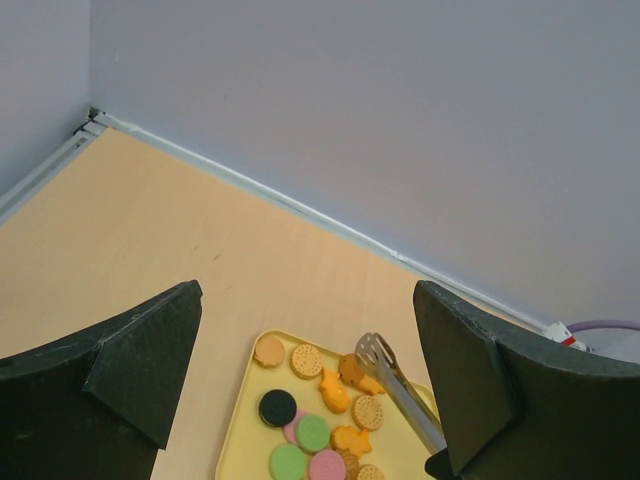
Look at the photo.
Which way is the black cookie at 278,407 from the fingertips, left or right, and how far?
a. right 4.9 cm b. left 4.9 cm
b
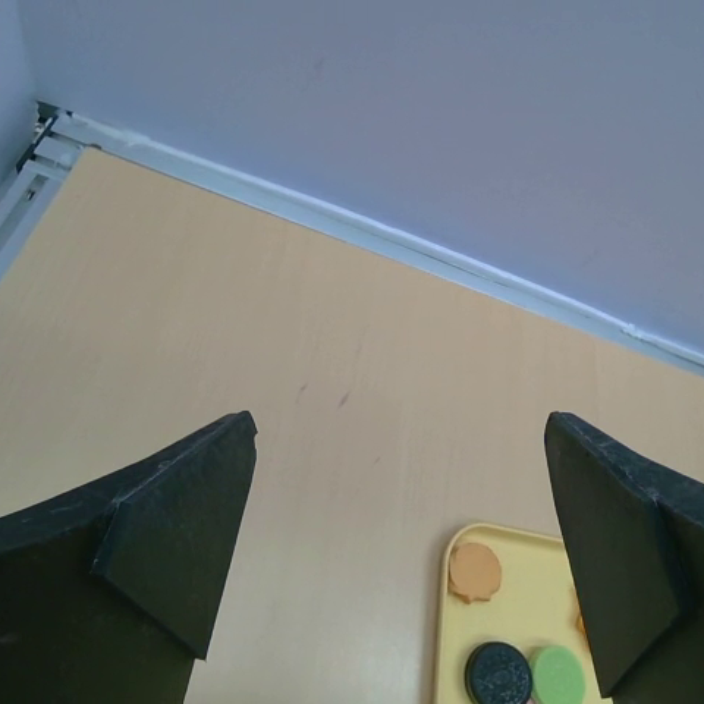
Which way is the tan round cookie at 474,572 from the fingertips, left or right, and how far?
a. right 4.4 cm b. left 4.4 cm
a
